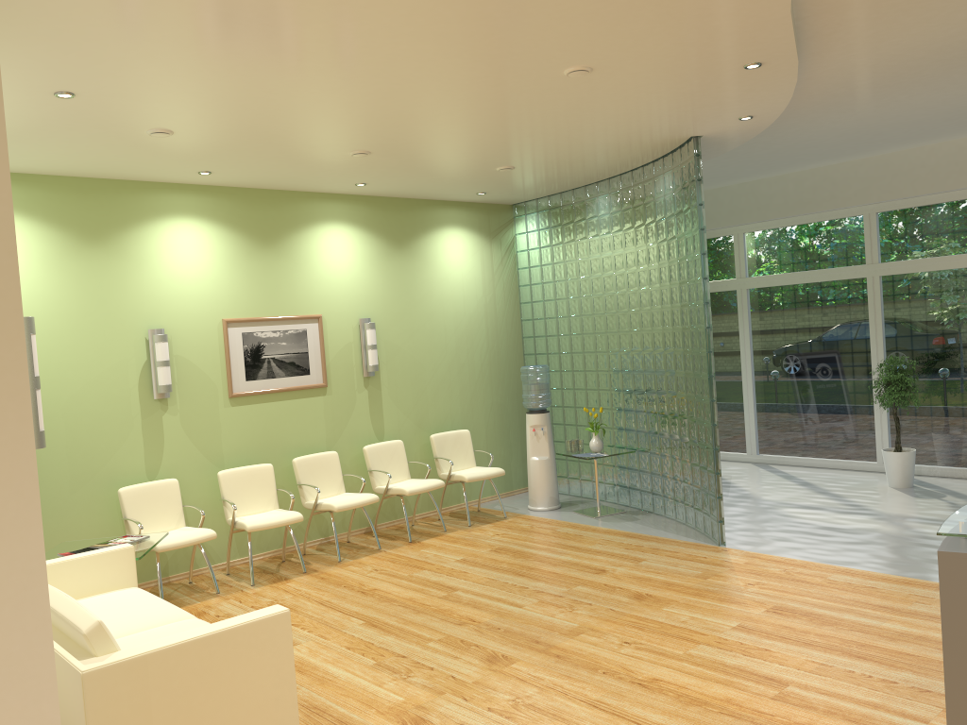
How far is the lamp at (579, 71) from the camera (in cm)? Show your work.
Opposite edges: (563, 72), (592, 70)
True size ≈ 16.6 cm
Apparent size = √((592 − 563)² + (72 − 70)²) = 29 px
Focal length ≈ 840 px
Distance from the camera = focal length × true size / apparent size = 840 × 16.6 / 29 = 480.8 cm
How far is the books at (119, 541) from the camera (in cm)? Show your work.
Opposite edges: (91, 544), (149, 538)
True size ≈ 40.6 cm
Apparent size = √((149 − 91)² + (544 − 538)²) = 58 px
Distance from the camera = focal length × true size / apparent size = 840 × 40.6 / 58 = 588.0 cm
